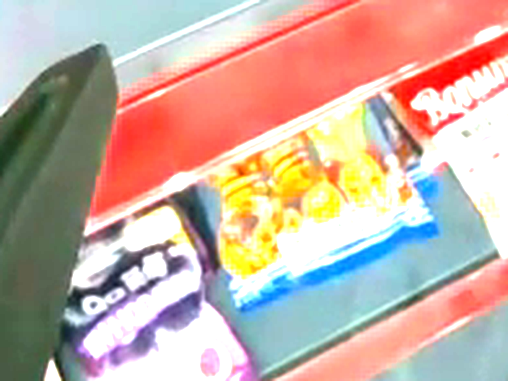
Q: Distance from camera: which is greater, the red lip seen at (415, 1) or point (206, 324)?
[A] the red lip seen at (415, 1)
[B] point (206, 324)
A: B
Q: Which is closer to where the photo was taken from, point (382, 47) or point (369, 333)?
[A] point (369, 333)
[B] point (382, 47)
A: B
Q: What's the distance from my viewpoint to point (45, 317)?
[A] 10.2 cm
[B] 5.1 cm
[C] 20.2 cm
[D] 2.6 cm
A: A
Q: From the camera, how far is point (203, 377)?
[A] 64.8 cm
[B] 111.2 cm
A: A
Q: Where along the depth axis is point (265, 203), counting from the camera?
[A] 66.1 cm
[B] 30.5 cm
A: A
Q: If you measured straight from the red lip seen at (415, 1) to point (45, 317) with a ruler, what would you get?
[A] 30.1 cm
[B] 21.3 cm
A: B
